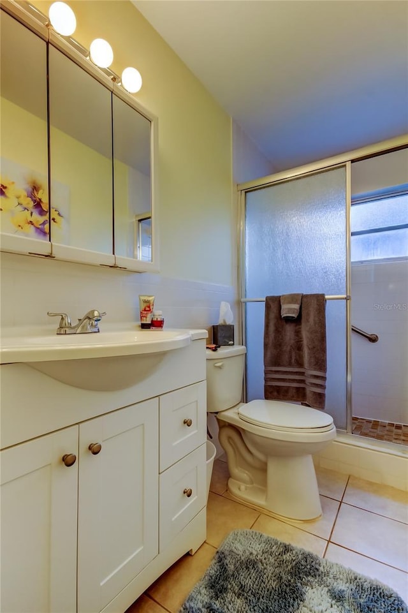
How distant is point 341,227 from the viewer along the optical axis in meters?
1.70

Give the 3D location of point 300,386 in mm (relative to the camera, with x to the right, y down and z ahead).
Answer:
(574, 474, 1693)

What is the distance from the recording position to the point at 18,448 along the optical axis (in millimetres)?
563

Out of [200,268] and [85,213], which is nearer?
[85,213]

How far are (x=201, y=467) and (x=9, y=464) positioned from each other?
0.72 m

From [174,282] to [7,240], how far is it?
0.78 metres

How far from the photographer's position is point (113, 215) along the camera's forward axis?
115cm

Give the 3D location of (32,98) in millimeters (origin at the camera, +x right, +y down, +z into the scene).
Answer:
(-544, -659, 902)

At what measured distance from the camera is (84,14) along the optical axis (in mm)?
1082

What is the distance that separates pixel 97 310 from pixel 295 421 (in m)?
0.97

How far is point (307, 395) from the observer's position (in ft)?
5.43

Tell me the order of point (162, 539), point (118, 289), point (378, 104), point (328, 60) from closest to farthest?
point (162, 539) < point (118, 289) < point (328, 60) < point (378, 104)

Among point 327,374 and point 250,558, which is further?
point 327,374

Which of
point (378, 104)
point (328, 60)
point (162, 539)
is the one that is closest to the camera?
point (162, 539)

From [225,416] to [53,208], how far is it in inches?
46.4

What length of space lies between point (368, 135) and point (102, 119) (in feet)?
6.65

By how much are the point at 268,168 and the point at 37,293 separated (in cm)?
230

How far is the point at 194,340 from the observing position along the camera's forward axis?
1.03 m

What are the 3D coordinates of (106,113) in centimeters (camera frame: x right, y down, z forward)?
(-39, -77, 114)

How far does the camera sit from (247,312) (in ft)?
6.75

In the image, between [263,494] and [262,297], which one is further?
[262,297]

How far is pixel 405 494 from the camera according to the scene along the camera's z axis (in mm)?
1440

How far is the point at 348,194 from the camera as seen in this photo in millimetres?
1669
